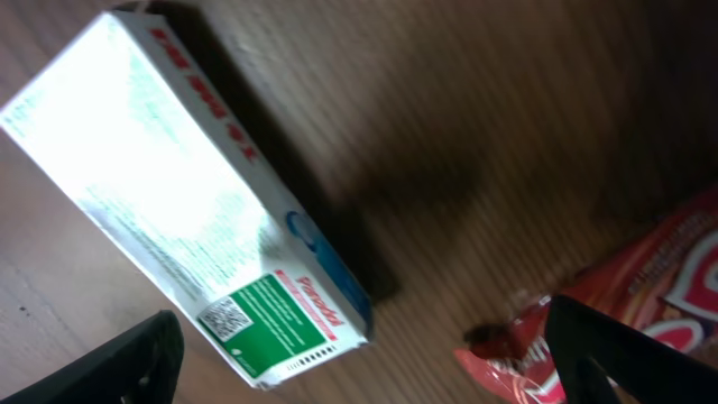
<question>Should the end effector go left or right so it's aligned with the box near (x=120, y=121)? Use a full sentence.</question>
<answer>With the gripper as reference, the box near (x=120, y=121) sits to the left.</answer>
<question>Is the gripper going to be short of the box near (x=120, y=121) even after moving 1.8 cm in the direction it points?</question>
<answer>yes</answer>
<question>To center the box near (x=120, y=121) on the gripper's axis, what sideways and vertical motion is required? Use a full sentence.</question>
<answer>In the gripper's frame, pointing the fingers straight at the box near (x=120, y=121) calls for a shift of 6.8 cm to the left and 4.8 cm up.</answer>
